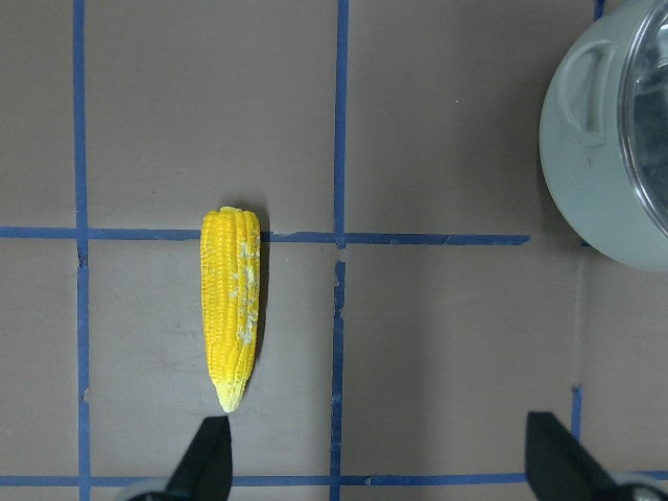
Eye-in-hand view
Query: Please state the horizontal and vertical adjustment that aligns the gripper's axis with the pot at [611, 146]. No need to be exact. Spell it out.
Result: Right: eighteen centimetres; up: eleven centimetres.
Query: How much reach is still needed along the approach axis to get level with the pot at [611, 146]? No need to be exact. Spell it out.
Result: Twenty centimetres.
